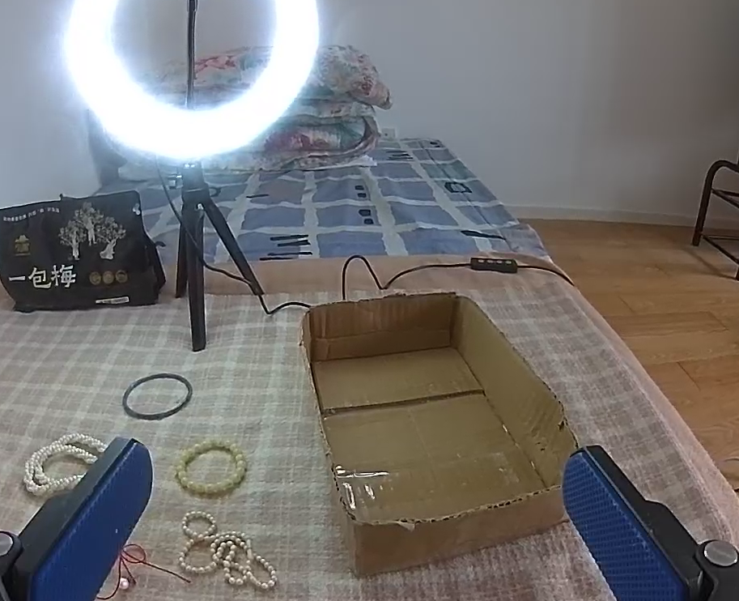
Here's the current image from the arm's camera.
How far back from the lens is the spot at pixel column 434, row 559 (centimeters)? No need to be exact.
About 30cm
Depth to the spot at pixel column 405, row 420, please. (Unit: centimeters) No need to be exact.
About 43cm
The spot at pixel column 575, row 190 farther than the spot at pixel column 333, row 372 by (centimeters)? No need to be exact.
About 136cm
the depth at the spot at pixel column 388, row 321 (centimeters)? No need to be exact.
About 50cm
